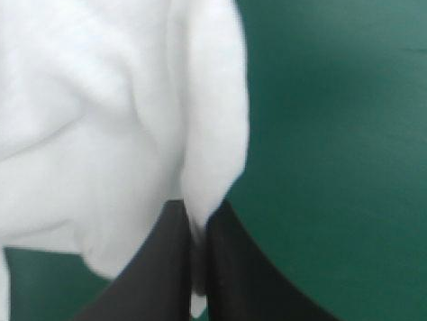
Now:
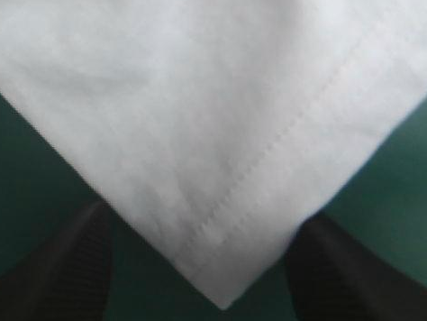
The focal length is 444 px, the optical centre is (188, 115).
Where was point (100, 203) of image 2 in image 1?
on the gripper
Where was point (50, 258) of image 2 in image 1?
on the gripper
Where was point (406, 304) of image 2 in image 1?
on the gripper
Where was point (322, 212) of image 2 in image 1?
on the gripper
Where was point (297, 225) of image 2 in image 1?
on the gripper
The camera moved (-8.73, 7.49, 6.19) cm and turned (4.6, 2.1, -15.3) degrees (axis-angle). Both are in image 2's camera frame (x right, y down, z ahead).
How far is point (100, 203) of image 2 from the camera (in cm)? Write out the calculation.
Match in image 1: it moves with the camera, so can't triangulate
Estimated depth ~ 11.7 cm
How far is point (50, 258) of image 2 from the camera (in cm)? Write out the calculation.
Match in image 1: it moves with the camera, so can't triangulate
Estimated depth ~ 8.8 cm
